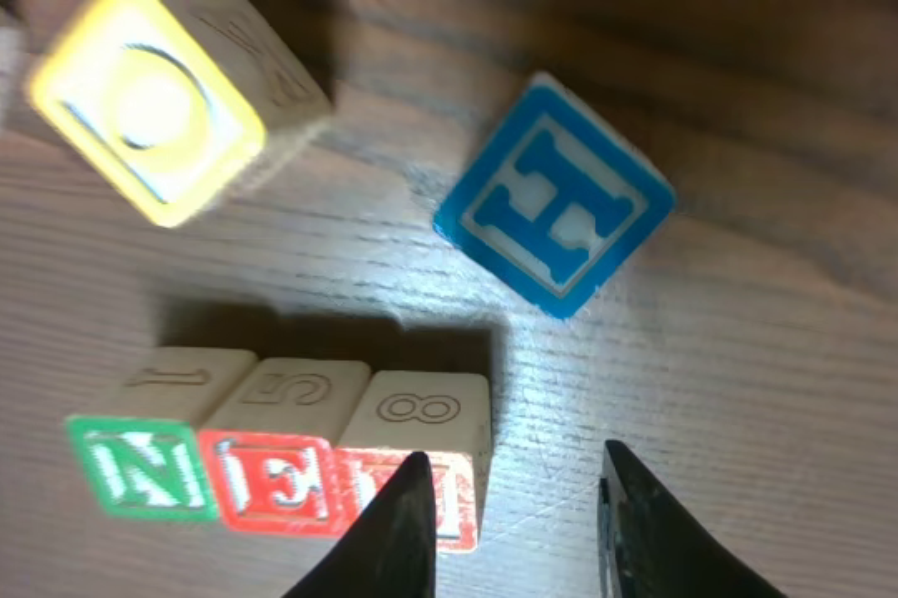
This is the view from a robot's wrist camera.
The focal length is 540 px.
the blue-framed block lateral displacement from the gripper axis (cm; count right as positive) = 0.8
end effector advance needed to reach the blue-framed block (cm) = 1.5
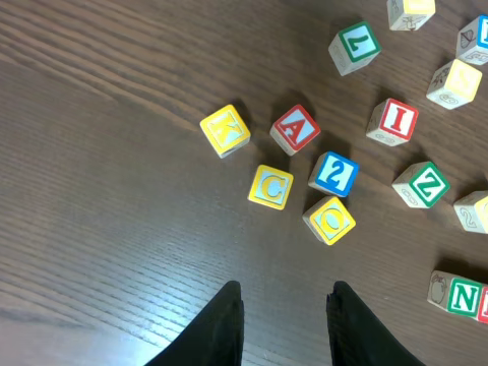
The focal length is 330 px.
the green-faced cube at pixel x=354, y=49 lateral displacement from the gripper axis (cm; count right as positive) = 6.1
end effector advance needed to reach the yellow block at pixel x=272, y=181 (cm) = 16.6
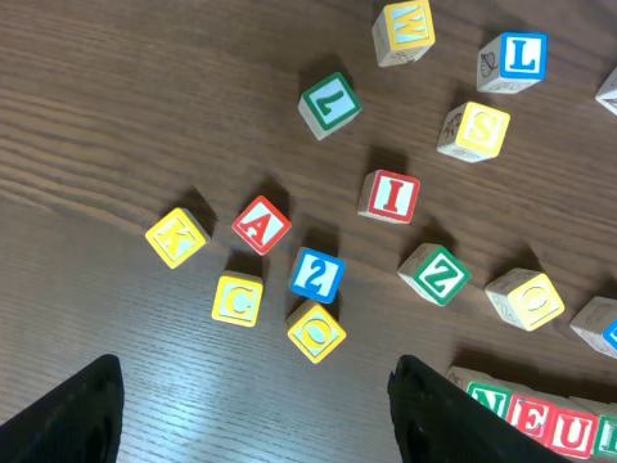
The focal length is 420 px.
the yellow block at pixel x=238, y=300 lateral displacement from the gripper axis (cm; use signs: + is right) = -0.9
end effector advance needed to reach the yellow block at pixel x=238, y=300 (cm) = 15.8
